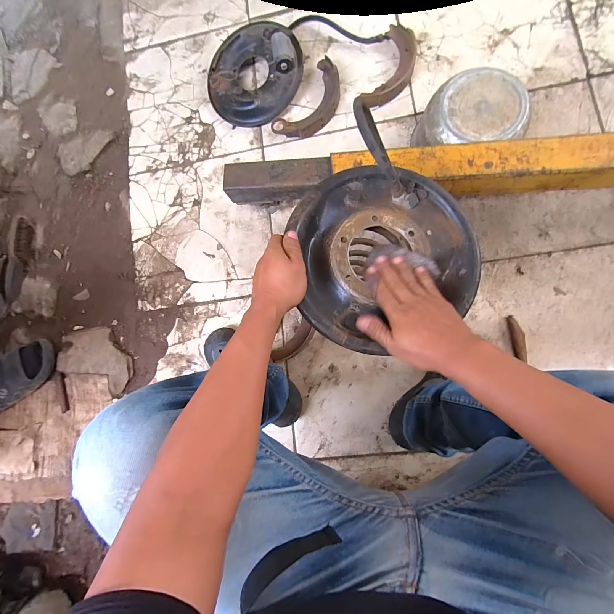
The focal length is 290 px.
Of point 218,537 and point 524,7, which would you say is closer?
point 218,537

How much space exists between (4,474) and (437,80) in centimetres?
149.2

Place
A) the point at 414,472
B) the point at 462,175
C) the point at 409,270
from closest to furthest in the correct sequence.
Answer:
the point at 409,270 < the point at 462,175 < the point at 414,472

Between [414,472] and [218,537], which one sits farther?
[414,472]

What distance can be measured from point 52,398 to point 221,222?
64.6 cm

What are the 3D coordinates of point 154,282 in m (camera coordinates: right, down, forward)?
(-0.417, -0.066, 0.802)

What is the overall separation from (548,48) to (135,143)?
1.09 metres

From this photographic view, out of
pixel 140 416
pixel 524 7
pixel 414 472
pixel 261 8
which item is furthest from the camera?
pixel 261 8

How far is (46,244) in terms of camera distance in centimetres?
84.3

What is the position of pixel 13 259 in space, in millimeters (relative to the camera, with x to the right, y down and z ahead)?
(-829, -134, 829)

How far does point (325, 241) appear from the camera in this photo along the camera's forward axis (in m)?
0.43

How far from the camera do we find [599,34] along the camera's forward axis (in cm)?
68.2

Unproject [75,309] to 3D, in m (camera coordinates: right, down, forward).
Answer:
(-0.649, 0.006, 0.824)

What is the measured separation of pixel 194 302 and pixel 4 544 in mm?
746

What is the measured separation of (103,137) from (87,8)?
1.464 ft

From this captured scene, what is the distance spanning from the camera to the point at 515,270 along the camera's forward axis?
670 millimetres

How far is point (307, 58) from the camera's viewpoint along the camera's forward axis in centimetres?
79.1

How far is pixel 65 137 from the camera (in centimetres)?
86.3

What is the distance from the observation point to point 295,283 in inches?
14.50

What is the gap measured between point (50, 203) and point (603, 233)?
143.6 cm

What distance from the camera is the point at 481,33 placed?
2.377ft

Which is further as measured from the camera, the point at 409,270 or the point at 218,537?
the point at 409,270

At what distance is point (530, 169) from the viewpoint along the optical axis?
0.53 meters
